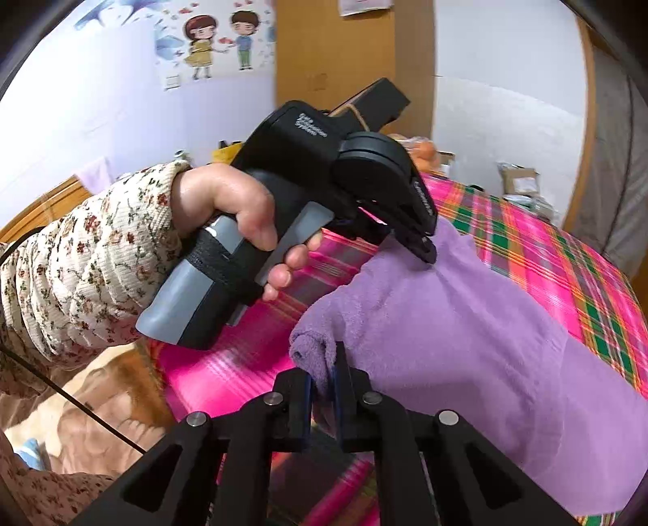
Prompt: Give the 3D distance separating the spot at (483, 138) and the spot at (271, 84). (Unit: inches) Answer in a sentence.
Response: distance from the spot at (483, 138) to the spot at (271, 84) is roughly 51.9in

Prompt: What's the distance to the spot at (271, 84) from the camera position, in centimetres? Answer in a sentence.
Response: The spot at (271, 84) lies at roughly 116.4cm from the camera.

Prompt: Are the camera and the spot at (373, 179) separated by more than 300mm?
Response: No

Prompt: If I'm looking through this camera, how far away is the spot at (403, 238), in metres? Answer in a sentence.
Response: Along the camera's viewing axis, the spot at (403, 238) is 0.168m out.

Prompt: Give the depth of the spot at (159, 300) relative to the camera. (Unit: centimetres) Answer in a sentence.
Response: The distance between the lens and the spot at (159, 300) is 9.7cm.

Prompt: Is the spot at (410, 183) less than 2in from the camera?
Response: No

